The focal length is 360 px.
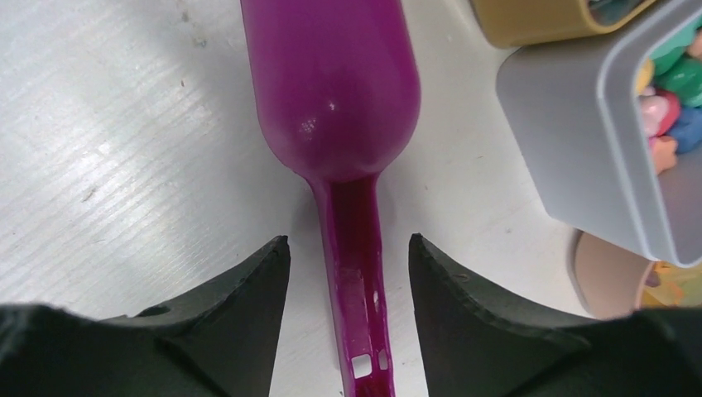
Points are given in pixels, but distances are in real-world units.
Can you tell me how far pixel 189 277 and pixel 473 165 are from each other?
14.0 centimetres

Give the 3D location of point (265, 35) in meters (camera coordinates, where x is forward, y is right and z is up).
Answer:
(0.105, -0.026, 0.049)

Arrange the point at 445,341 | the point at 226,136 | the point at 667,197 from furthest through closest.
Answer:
the point at 667,197
the point at 226,136
the point at 445,341

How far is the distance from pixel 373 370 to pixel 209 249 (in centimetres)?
8.9

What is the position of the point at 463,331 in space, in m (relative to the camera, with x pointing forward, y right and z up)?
(0.077, 0.024, -0.028)

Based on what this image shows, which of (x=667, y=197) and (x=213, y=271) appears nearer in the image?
(x=213, y=271)

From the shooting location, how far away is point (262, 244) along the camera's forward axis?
0.512 ft

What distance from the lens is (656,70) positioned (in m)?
0.172

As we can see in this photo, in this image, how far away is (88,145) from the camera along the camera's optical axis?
127 mm

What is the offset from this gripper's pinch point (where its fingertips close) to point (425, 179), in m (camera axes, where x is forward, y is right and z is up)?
(0.019, 0.036, 0.028)

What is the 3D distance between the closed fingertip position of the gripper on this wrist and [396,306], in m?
0.057

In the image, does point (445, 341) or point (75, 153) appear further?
point (75, 153)

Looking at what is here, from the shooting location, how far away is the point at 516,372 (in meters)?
0.055

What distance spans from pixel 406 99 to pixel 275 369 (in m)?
0.143

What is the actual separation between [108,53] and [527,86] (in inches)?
6.24

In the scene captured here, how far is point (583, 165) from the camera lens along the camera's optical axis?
0.146 m

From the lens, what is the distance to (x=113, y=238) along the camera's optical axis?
139mm

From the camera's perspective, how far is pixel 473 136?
0.169 meters

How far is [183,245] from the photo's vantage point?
14.7 cm

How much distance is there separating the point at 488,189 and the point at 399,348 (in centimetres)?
9.8

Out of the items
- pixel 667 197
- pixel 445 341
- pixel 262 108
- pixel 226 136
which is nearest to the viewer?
pixel 445 341

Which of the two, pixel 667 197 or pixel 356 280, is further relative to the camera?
pixel 667 197

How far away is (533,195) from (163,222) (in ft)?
0.587

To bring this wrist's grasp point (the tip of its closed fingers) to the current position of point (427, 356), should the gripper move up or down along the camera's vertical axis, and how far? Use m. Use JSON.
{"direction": "down", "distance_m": 0.031}

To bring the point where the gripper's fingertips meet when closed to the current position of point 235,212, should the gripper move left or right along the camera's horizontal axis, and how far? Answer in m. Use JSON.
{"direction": "left", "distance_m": 0.047}

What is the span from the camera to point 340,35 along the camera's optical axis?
101mm

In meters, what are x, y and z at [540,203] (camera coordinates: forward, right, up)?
(0.193, 0.103, -0.001)
